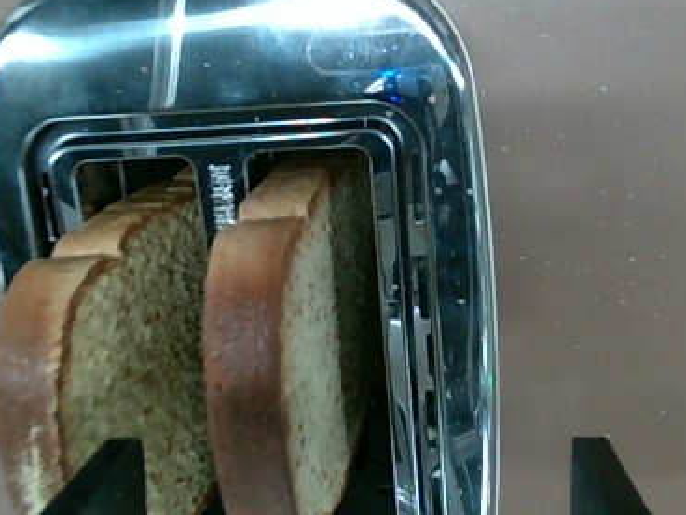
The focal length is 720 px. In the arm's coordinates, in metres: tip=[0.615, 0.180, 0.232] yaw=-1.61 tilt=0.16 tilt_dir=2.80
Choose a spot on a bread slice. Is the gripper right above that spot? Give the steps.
Bread slice: at (291, 320)
Spot straight below the gripper: (382, 335)
Offset right in the image: about -0.020 m
Offset up in the image: about 0.021 m
Image right, in the arm's axes = (cos(yaw), sin(yaw)) = (cos(-1.61), sin(-1.61)) = (-0.039, -0.999)
Image up, in the arm's axes = (-sin(yaw), cos(yaw)) = (0.999, -0.039)
Move = offset right * image right + offset up * image up = -0.020 * (-0.039, -0.999) + 0.021 * (0.999, -0.039) = (0.022, 0.019) m
New position = tip + move = (0.615, 0.180) + (0.022, 0.019) = (0.637, 0.199) m
Distance to move = sqrt(0.022^2 + 0.019^2) = 0.029 m
Lined up (within 0.02 m)? 0.029 >= 0.02, so no
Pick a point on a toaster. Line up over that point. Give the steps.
Toaster: at (200, 58)
Spot straight below the gripper: (382, 335)
Offset right in the image: about -0.049 m
Offset up in the image: about 0.085 m
Image right, in the arm's axes = (cos(yaw), sin(yaw)) = (cos(-1.61), sin(-1.61)) = (-0.039, -0.999)
Image up, in the arm's axes = (-sin(yaw), cos(yaw)) = (0.999, -0.039)
Move = offset right * image right + offset up * image up = -0.049 * (-0.039, -0.999) + 0.085 * (0.999, -0.039) = (0.087, 0.046) m
New position = tip + move = (0.615, 0.180) + (0.087, 0.046) = (0.702, 0.226) m
Distance to move = sqrt(0.087^2 + 0.046^2) = 0.098 m
Already lined up (within 0.02 m)? 0.098 >= 0.02, so no
